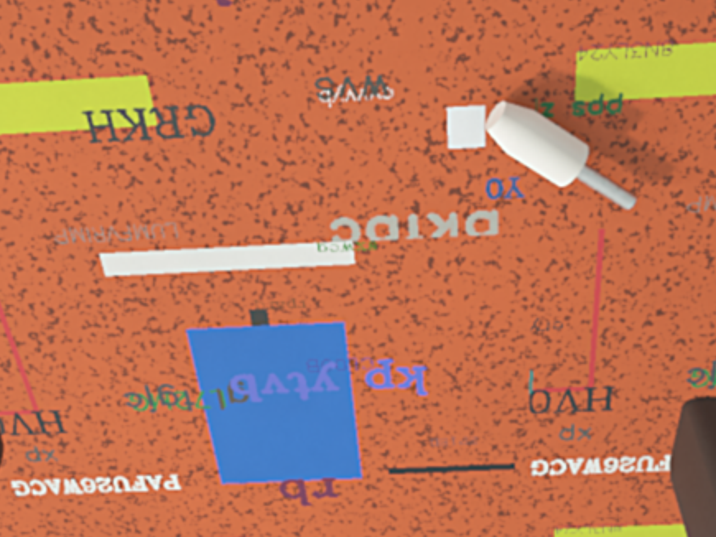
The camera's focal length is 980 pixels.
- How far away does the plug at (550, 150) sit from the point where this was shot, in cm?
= 21.3
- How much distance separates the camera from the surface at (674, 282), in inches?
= 9.6
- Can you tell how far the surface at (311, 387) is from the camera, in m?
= 0.268
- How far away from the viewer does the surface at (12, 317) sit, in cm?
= 25.8
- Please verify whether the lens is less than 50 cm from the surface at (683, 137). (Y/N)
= Y
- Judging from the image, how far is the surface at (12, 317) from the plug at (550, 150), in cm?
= 14.5
